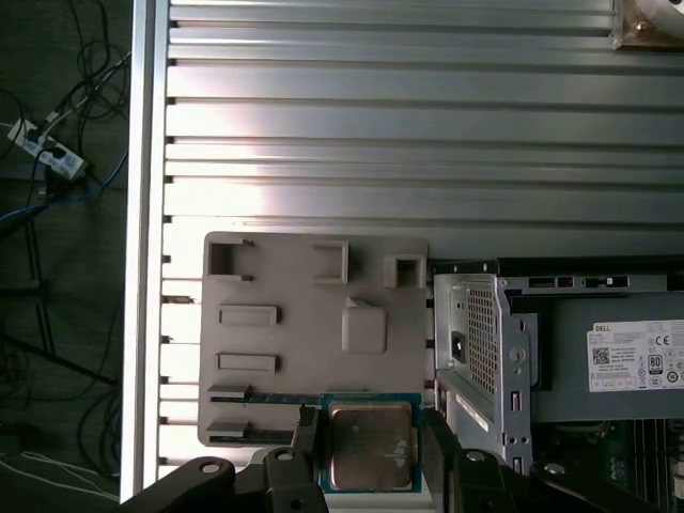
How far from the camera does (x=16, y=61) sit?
1268 mm

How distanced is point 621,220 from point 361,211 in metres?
0.26

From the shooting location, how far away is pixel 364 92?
0.42m

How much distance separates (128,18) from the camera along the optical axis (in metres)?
1.28

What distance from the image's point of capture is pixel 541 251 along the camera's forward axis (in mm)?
421

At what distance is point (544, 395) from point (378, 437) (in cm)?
15.6

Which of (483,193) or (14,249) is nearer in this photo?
(483,193)

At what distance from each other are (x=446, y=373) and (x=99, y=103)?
1.35 m

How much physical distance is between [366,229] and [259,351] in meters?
0.16

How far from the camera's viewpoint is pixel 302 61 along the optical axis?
0.42m

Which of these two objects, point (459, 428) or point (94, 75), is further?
point (94, 75)

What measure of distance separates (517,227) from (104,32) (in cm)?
141.2

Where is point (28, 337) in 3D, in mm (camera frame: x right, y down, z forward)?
(-924, 220, 1230)

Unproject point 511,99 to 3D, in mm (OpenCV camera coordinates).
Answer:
(171, -165, 425)

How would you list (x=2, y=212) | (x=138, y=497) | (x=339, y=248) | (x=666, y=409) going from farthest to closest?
(x=2, y=212)
(x=339, y=248)
(x=666, y=409)
(x=138, y=497)

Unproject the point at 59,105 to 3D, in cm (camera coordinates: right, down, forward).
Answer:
(-86.0, -47.8, 127.0)

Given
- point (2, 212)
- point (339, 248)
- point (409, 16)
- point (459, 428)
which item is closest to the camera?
point (459, 428)

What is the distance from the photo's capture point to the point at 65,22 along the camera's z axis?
1.27 meters

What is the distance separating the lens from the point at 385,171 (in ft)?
1.39

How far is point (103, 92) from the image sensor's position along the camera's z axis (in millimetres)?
1275

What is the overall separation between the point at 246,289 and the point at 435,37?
317mm

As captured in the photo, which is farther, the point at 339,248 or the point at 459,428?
the point at 339,248

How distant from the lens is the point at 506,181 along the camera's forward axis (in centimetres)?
42.3
